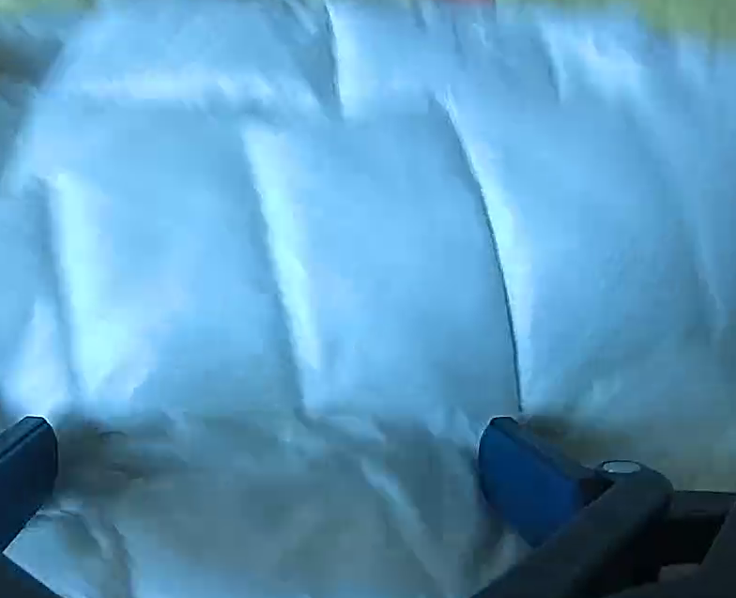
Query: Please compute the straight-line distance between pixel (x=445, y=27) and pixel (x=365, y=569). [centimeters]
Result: Straight line: 19.4 cm.
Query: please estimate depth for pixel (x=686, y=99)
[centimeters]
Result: Close to 27.5 cm.
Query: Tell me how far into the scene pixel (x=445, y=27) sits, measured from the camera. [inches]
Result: It's roughly 9.8 in from the lens.
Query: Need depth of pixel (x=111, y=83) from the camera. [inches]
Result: It's about 8.5 in away.
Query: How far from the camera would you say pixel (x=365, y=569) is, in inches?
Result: Maybe 5.6 in.
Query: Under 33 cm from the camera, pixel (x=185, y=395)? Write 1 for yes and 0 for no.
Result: 1
